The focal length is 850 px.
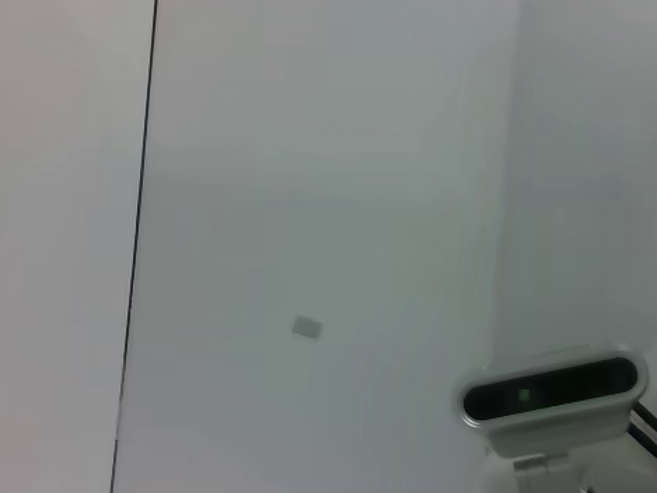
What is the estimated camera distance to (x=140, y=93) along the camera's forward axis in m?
0.870

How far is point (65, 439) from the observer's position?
74.0cm

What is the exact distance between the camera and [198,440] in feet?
2.797

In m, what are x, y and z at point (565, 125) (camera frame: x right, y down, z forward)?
(0.258, -0.132, 0.935)

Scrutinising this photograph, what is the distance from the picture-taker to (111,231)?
0.809 m

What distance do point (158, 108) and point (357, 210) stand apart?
0.743 feet

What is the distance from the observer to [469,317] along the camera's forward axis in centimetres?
87.0

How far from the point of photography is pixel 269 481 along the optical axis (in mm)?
851

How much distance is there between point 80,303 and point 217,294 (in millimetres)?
153

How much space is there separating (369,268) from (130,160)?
259 millimetres

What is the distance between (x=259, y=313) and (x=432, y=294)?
0.581 ft

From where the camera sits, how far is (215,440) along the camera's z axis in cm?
85.3

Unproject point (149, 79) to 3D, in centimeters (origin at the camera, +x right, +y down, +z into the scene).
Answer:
(-18.2, -17.0, 88.2)

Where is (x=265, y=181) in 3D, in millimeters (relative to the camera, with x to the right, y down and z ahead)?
(-64, -67, 877)

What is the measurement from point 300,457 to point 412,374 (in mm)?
141

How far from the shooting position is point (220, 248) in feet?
2.852

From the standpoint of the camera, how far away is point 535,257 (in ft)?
3.003

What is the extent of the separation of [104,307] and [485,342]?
1.239 ft
